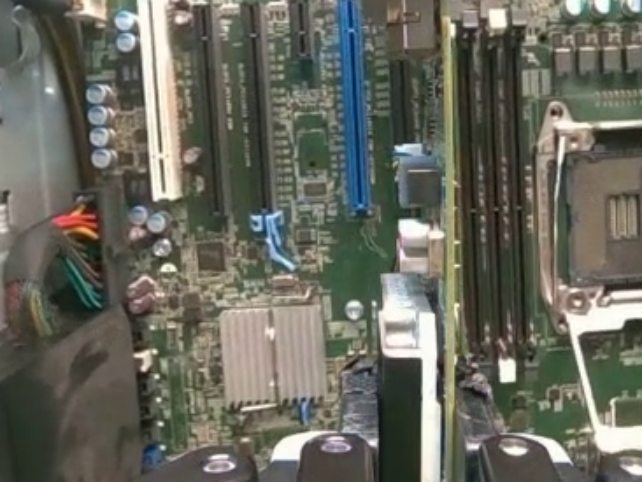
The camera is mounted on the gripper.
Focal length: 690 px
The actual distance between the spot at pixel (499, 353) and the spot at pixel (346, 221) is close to three inches.
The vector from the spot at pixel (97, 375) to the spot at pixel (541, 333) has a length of seven inches.
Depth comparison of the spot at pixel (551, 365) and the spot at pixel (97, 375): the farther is the spot at pixel (551, 365).
